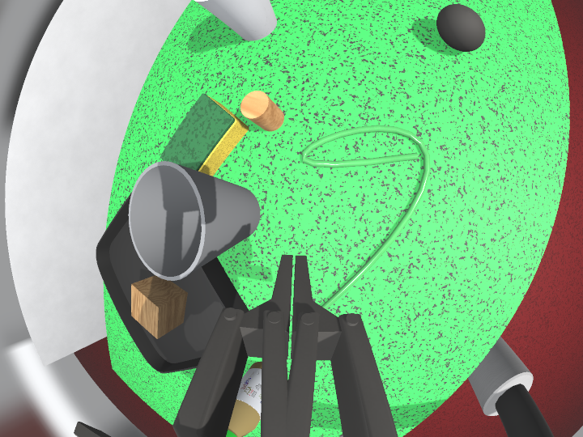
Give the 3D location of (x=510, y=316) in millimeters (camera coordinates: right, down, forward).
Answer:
(261, 116, 165)

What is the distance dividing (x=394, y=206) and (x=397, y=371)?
195 mm

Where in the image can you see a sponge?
(205, 137)

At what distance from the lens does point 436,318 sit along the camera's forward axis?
19.5 cm

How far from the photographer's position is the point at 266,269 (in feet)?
0.81

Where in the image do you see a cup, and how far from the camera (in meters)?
(179, 220), 0.206 meters

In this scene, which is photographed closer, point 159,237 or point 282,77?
point 159,237

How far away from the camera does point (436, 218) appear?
0.19 meters

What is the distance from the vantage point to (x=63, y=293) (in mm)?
352

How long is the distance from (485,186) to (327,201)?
16.9 centimetres

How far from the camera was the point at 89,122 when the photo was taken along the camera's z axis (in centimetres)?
30.8

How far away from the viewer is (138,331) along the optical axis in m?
0.32

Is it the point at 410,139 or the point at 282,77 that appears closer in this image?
the point at 410,139

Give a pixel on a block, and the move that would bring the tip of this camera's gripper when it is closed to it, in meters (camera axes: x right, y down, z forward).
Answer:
[158, 305], offset (-0.161, 0.077, 0.119)

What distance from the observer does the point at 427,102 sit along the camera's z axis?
7.19 inches

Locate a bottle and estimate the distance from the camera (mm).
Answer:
(247, 403), 185 mm

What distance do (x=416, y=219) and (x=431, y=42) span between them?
20.6 cm

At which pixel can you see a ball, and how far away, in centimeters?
(460,30), 12.3 centimeters

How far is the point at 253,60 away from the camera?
231 mm

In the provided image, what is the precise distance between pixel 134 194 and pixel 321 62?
8.92 inches

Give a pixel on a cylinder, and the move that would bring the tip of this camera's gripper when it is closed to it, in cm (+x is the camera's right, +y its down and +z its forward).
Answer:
(261,111), offset (-2.7, -12.2, 7.6)

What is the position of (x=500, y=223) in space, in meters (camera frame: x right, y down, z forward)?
(0.217, 0.005, 0.169)

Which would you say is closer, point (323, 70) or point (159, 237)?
point (159, 237)
